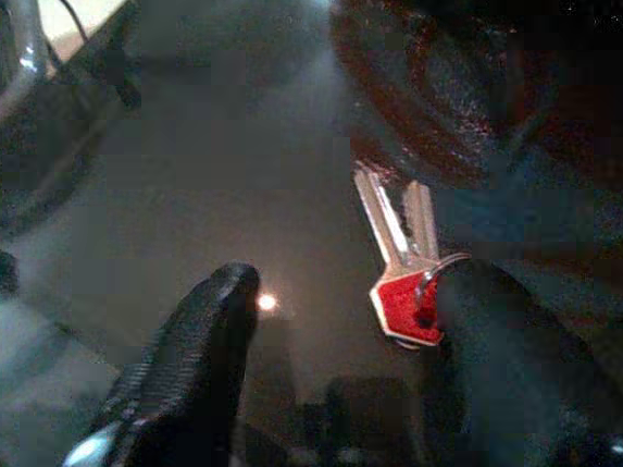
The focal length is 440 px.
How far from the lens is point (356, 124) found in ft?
0.492

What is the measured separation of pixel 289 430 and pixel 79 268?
8.8 centimetres

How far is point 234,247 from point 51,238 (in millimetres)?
67

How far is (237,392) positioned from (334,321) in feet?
0.140

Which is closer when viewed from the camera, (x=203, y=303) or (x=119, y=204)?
(x=203, y=303)

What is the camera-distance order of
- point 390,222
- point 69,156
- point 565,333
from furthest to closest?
point 69,156
point 390,222
point 565,333

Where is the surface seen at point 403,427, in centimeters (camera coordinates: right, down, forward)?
(2.4, 4.9, 11.1)

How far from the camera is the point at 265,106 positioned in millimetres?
159

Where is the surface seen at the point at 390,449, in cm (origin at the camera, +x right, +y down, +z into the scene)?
(2.0, 5.4, 11.0)

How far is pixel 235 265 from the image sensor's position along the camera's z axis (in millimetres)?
101

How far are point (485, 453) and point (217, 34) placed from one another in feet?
0.560

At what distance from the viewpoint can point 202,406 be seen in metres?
0.065

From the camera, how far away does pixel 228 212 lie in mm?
144

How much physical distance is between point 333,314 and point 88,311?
0.079 m

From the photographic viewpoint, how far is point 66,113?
174mm

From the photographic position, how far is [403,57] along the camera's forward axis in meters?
0.159

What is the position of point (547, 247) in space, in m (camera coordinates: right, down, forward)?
(0.067, 0.004, 0.123)

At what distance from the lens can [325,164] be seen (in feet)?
0.476

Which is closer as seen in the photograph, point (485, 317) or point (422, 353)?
point (485, 317)

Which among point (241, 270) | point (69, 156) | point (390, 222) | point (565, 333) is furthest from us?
point (69, 156)

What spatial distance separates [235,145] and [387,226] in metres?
0.062

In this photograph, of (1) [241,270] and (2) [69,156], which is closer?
(1) [241,270]

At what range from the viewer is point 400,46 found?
0.161 metres
